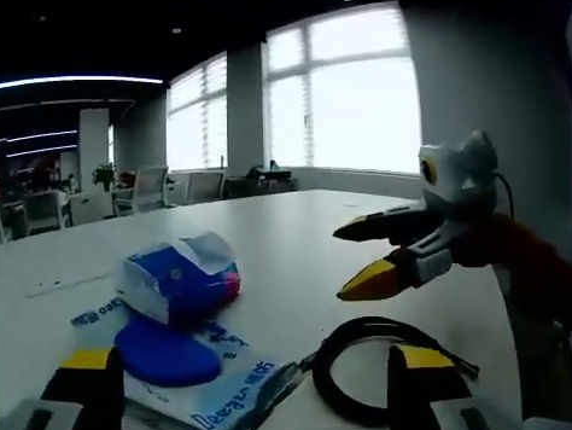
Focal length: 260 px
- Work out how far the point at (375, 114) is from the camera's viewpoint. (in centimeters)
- 205 centimetres.
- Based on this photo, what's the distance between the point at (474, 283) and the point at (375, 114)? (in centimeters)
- 203 centimetres.
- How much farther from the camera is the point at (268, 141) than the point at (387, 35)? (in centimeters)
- 94 centimetres.
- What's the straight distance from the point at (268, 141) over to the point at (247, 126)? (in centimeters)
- 35 centimetres.
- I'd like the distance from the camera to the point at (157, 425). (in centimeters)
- 11 centimetres.
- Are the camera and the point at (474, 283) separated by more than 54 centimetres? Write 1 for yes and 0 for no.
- 0
